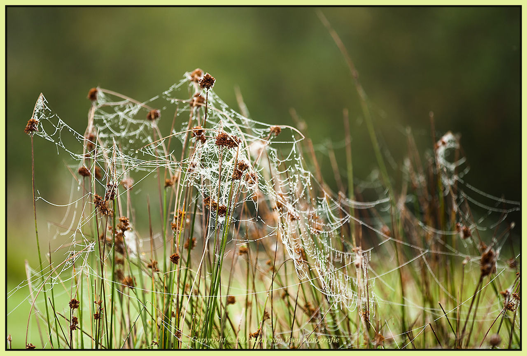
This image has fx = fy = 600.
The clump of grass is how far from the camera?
Around 0.533 m
